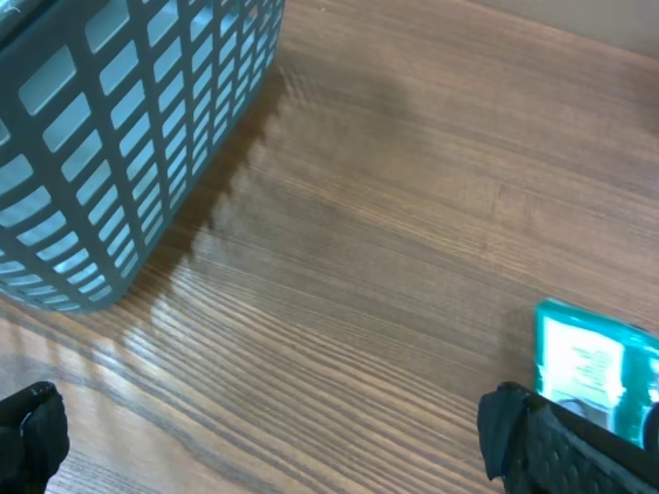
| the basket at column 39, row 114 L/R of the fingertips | left |
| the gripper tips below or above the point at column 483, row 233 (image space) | below |
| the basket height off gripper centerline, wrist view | up: 4.5 centimeters |
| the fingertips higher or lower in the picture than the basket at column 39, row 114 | lower |
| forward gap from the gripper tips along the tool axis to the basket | 9.7 centimeters |
